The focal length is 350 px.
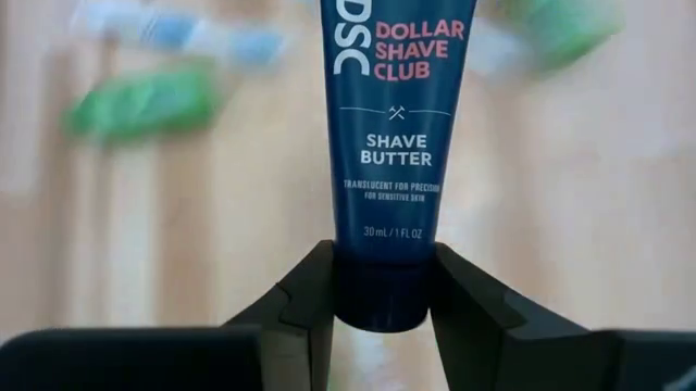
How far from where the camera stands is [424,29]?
0.240 feet

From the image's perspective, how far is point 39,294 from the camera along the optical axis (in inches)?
9.25

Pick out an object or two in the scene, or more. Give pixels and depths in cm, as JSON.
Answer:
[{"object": "dark navy tube", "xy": [383, 163], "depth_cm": 8.0}]

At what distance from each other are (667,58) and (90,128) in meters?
0.39

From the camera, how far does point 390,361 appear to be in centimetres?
21.7

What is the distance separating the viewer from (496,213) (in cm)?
22.8

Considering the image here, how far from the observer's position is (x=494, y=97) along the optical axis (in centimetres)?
24.0

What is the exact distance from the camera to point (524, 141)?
23.4 centimetres

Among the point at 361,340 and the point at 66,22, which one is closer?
the point at 361,340

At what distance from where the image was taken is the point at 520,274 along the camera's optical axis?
22.1 centimetres

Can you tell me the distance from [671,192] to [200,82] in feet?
1.05

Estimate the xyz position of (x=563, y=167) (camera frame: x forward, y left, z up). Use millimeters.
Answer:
(230, -141, 19)

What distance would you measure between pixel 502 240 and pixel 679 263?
0.11 meters

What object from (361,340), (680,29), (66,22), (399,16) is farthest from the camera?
(66,22)

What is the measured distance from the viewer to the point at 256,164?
24.2 cm

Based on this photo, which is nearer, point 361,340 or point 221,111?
point 361,340

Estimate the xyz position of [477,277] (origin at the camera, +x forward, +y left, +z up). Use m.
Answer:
(0.079, -0.029, -0.018)

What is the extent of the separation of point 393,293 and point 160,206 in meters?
0.21
